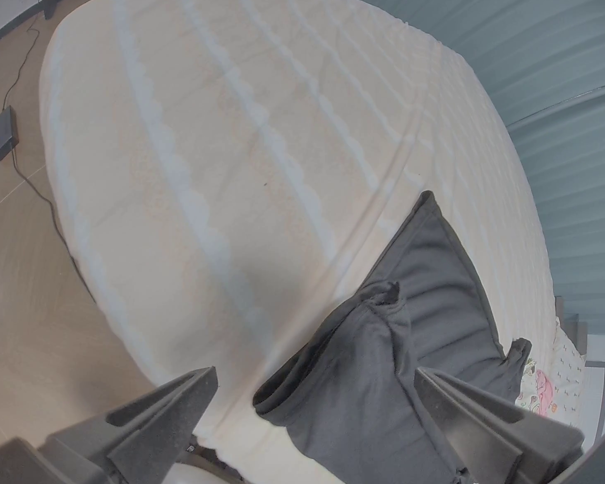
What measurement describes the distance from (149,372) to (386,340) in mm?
182

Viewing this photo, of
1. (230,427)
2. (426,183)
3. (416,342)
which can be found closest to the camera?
(230,427)

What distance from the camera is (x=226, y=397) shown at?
0.12 metres

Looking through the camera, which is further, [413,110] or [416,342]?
[413,110]

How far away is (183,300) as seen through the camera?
0.390 feet

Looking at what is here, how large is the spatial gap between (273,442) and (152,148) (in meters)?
0.23

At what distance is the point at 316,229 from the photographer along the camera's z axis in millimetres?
164

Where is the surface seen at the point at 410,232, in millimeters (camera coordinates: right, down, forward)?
(108, -11, 202)

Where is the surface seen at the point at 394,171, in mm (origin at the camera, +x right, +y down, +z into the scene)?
(100, -79, 221)

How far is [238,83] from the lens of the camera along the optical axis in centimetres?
16.5

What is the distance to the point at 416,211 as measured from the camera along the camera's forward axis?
0.22 metres

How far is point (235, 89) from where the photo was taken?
163 mm

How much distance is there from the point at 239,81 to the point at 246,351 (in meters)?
0.22

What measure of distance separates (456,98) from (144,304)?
698 mm

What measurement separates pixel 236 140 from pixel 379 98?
0.21 metres

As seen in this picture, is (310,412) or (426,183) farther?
(426,183)

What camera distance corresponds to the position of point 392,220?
20.2 cm

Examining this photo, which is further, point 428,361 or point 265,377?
point 428,361

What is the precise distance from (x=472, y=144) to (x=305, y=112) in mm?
419

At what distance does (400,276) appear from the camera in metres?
0.18

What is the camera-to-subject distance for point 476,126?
1.420 feet

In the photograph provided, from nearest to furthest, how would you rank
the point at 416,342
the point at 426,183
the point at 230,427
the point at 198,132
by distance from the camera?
the point at 230,427 → the point at 198,132 → the point at 416,342 → the point at 426,183

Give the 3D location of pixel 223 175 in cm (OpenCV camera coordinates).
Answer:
(-5.4, -4.6, 14.3)
